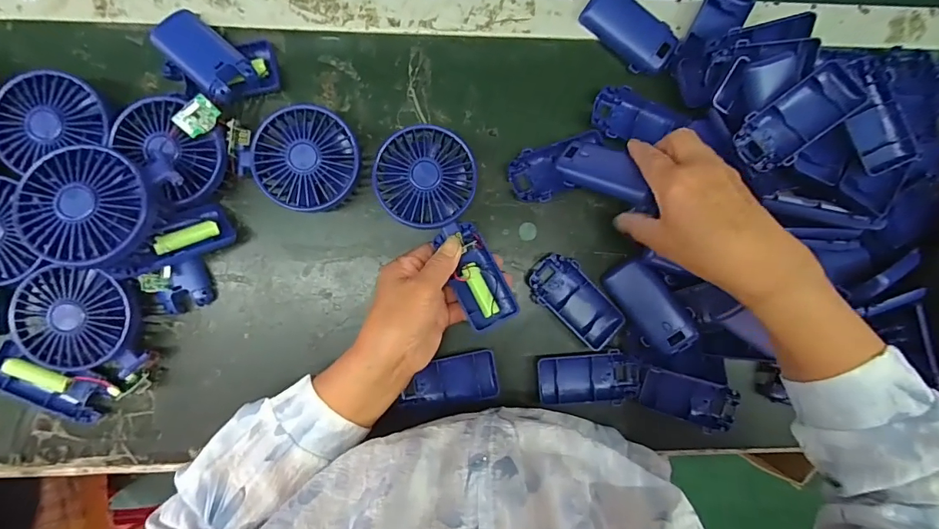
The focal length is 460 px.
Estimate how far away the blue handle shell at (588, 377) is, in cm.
43.8
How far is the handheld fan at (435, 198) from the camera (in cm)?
39.6
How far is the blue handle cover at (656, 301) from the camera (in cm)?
42.5
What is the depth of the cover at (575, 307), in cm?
43.5
